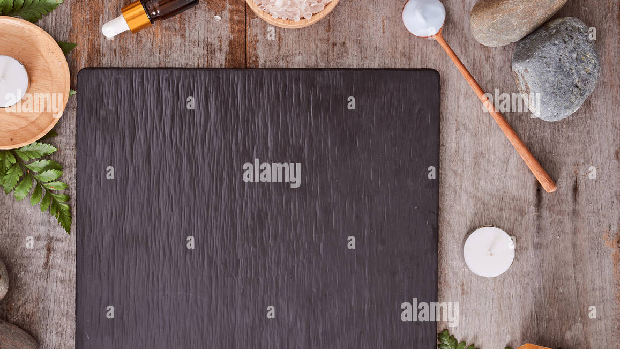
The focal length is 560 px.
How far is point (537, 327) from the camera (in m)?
0.424
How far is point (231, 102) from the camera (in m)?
0.416
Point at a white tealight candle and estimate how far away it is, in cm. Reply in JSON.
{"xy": [0, 81], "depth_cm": 39.3}
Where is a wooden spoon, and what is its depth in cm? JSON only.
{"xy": [473, 83], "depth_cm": 41.2}
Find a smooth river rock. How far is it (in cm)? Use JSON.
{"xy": [556, 68], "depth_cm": 39.1}
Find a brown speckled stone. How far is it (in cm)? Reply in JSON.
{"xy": [519, 5], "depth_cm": 39.0}
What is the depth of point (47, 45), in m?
0.405
